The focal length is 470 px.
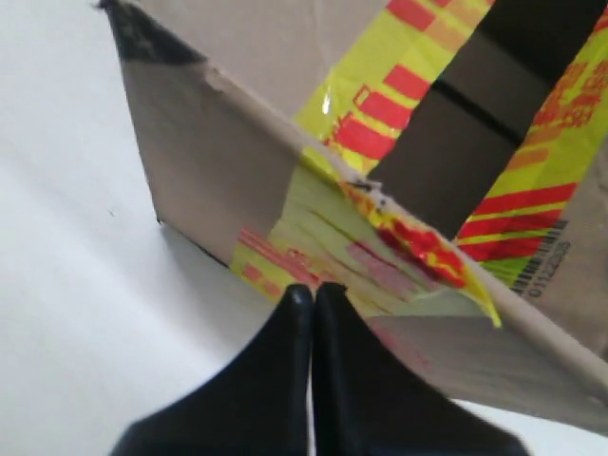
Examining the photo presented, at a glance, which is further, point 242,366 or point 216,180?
point 216,180

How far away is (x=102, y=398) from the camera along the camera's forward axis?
265 millimetres

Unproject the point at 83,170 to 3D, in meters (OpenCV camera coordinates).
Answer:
(-0.142, -0.025, 0.305)

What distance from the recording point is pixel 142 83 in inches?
5.25

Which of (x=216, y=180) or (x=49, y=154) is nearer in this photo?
(x=216, y=180)

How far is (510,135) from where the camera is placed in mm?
388

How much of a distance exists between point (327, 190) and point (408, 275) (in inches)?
1.23

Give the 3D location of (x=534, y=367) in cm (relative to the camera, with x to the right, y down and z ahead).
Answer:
(5.9, 4.0, 12.0)

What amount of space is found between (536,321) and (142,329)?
23.3 centimetres

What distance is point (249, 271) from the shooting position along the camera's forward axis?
26.0cm

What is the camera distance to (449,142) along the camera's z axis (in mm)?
372

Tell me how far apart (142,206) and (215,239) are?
0.269 ft

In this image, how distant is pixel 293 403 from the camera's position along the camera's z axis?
0.064 meters

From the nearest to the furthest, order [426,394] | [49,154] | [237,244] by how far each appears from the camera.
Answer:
[426,394]
[237,244]
[49,154]

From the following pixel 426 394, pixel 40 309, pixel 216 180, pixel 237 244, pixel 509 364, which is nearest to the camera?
pixel 426 394

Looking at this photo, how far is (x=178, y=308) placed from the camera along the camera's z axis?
0.288 m

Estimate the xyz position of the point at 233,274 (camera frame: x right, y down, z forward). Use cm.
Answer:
(-4.5, 4.2, 30.1)

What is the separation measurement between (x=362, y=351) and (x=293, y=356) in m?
0.012

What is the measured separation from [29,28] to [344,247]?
0.313 m

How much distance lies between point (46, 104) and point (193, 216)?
159 millimetres

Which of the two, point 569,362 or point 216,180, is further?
point 216,180

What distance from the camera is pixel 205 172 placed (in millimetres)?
164

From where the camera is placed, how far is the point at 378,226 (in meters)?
0.111
